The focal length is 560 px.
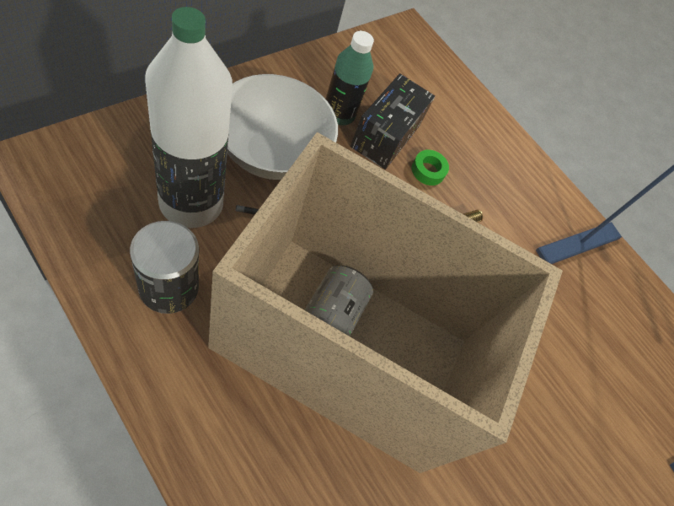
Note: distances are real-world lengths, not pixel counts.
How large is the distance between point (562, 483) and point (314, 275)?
1.363 ft

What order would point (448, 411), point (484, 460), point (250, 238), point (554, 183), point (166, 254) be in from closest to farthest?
point (448, 411) → point (250, 238) → point (166, 254) → point (484, 460) → point (554, 183)

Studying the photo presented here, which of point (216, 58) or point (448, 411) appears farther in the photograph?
point (216, 58)

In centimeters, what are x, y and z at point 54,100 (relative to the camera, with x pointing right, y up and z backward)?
(-51.2, 27.5, -101.3)

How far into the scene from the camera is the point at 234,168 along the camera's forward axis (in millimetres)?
825

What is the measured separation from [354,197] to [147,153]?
34.4cm

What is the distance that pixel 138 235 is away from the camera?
0.623 metres

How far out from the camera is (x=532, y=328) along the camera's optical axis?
21.62 inches

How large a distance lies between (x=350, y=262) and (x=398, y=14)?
0.572 metres

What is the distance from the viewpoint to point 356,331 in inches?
29.26

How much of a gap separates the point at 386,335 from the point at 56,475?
0.963m

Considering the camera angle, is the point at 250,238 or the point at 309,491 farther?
the point at 309,491

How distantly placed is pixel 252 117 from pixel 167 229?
11.55 inches

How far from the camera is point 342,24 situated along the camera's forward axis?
2.186 m

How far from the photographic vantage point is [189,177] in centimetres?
66.1

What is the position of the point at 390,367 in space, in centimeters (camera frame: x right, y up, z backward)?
(4.8, -10.2, -49.8)

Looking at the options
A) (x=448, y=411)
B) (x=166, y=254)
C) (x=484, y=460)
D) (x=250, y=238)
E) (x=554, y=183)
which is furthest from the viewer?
(x=554, y=183)

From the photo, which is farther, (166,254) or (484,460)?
(484,460)

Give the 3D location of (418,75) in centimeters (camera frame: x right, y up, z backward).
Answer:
(14.6, 31.8, -100.2)

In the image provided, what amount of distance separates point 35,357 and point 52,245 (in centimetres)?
81.7

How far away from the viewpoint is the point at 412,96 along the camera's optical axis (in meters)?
0.869

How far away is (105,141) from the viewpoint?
798 millimetres

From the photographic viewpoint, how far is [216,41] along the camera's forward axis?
1131 mm
